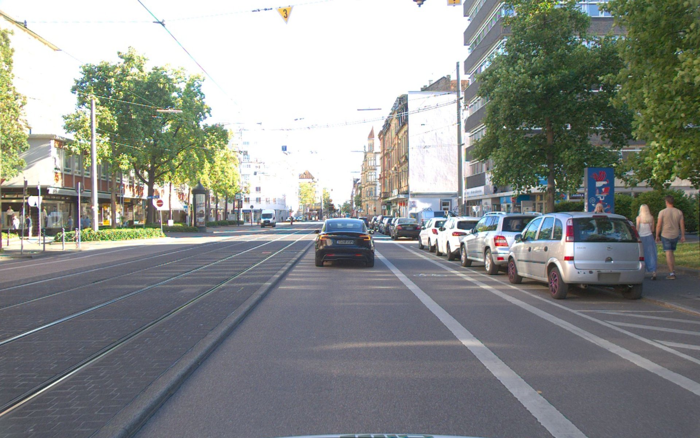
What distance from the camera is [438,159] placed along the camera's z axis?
71.3m

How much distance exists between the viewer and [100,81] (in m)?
50.2

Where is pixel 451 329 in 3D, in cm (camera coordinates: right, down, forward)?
(134, 152, 828)

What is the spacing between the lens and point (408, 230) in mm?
39774

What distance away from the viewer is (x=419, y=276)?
15.2 m

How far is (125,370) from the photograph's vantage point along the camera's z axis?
606 cm

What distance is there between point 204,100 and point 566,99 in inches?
1725

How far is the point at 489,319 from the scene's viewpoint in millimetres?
9135

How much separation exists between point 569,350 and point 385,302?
4.26 m

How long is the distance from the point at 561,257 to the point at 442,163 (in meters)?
60.7

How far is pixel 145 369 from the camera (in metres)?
6.03

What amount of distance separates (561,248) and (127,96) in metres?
47.7

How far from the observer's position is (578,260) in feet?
35.9

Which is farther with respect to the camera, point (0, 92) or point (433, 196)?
point (433, 196)

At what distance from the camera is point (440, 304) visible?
1052cm

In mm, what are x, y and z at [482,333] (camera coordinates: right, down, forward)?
(1708, 1503, 7913)

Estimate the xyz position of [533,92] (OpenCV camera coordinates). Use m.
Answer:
(7.60, -5.01, 25.21)

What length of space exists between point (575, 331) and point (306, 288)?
6.22 metres

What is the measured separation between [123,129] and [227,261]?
1469 inches

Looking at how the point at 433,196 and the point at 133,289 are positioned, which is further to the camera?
the point at 433,196

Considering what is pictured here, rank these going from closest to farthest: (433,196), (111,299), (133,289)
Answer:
(111,299)
(133,289)
(433,196)

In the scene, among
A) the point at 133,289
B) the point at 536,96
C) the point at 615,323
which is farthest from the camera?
the point at 536,96

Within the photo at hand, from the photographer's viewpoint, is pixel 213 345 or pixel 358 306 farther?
pixel 358 306
